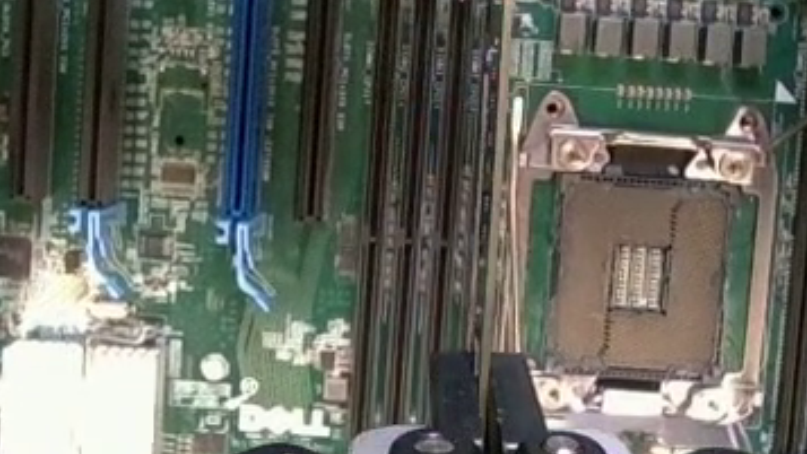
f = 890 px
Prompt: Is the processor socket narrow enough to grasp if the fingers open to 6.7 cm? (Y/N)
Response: Y.

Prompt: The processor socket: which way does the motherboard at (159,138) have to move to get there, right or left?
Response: Right.

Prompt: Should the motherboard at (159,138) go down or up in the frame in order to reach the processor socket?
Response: Down.

